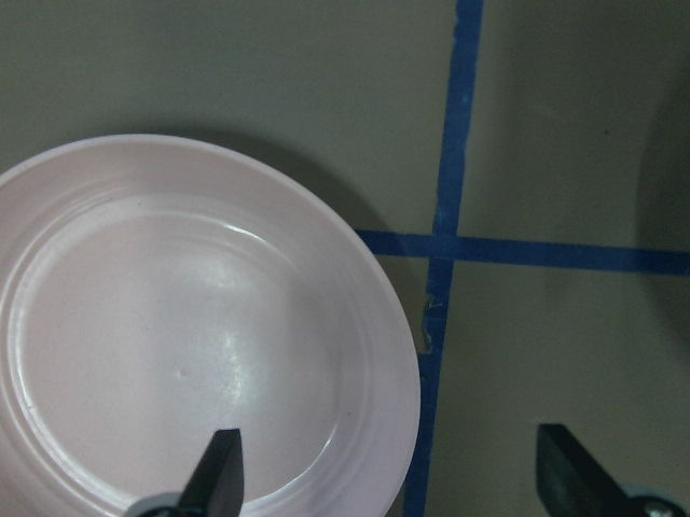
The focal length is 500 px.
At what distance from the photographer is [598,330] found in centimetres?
20.6

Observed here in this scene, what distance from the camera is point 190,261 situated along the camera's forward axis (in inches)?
8.05

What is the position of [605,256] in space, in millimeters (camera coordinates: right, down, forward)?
(103, -1, 199)

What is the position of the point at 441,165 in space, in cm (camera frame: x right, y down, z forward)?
(3.6, -3.7, 19.4)

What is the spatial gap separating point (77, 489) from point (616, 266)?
25.3 centimetres

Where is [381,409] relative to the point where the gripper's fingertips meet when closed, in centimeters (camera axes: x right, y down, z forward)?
(0.2, 0.6, 5.1)

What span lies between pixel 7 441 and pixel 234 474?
5.74 inches

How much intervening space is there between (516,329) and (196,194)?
14.0 centimetres

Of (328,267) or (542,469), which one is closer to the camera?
(542,469)

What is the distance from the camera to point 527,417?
0.710ft

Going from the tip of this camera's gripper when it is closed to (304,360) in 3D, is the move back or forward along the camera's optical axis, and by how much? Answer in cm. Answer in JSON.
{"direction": "forward", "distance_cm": 5.3}

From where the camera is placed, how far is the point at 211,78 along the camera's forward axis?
19.1 cm

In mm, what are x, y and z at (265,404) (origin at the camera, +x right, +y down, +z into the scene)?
(-36, 63, 217)

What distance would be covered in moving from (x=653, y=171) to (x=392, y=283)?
4.28 inches

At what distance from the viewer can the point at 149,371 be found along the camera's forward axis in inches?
8.50

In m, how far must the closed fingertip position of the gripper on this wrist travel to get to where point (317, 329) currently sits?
0.063

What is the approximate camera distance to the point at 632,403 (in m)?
0.213

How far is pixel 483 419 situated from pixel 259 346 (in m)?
0.102

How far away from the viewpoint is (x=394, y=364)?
0.674ft

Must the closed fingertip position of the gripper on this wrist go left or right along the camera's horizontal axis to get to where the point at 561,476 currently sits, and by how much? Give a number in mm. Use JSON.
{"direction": "right", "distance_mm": 43}

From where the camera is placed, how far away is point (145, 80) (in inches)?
7.57

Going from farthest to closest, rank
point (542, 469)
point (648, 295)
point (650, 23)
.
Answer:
point (648, 295) → point (650, 23) → point (542, 469)

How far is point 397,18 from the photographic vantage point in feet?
0.600

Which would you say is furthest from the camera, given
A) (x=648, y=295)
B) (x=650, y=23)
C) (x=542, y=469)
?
(x=648, y=295)
